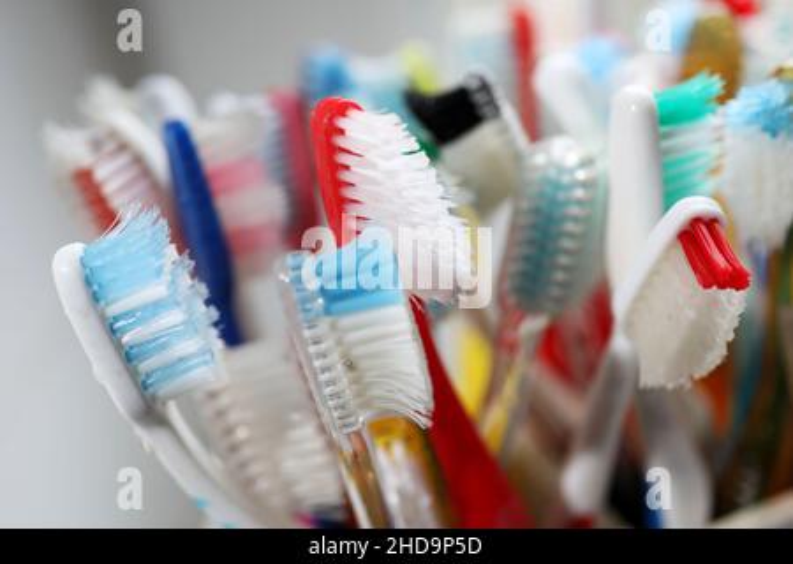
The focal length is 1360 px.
Along the camera's viewing axis, the toothbrush bristle located at (x=388, y=191) is 238 millimeters out.
From one end to the other, the teal bristle located at (x=152, y=305) is roughly 32 millimeters.
As the crow flies, the toothbrush bristle located at (x=388, y=191) to the red toothbrush handle located at (x=466, y=452) is 69 millimeters.
